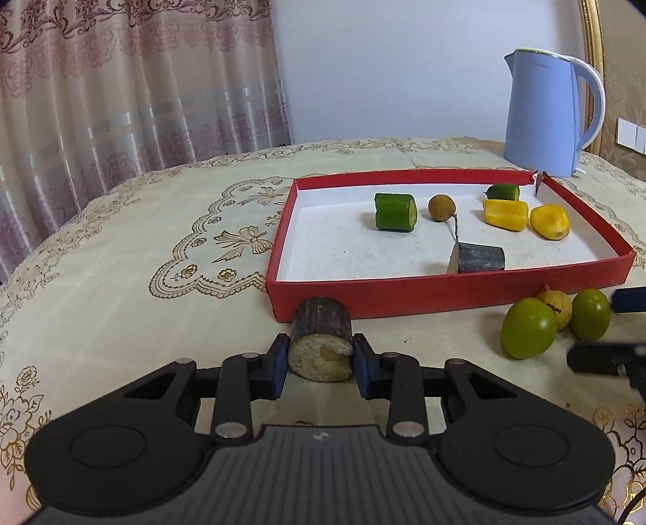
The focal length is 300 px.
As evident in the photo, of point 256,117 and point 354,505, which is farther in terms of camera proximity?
point 256,117

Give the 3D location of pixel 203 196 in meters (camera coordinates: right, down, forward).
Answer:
(-0.177, -0.109, 0.426)

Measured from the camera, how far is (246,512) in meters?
0.038

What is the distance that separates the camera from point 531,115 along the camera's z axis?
0.378 metres

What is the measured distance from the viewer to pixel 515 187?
0.874 ft

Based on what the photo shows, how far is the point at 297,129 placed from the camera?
1288mm

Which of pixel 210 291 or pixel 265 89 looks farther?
pixel 265 89

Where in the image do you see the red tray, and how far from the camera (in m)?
(444,288), 0.169 m

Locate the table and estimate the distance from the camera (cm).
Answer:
(122,283), 25.5 cm

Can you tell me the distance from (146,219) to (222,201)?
0.395 feet

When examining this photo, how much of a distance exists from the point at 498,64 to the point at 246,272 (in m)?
1.172

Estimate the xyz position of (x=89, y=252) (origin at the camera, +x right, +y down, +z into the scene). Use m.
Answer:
(-0.316, -0.021, 0.324)

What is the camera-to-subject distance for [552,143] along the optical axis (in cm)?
37.5

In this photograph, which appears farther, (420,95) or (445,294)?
(420,95)

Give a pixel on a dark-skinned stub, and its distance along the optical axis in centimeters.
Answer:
(321,343), 13.3 centimeters

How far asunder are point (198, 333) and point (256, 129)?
1206 mm

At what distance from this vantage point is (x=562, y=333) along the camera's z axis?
14.9cm

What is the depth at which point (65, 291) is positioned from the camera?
0.253 metres

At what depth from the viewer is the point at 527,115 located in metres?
0.383

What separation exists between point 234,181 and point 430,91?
0.942 meters
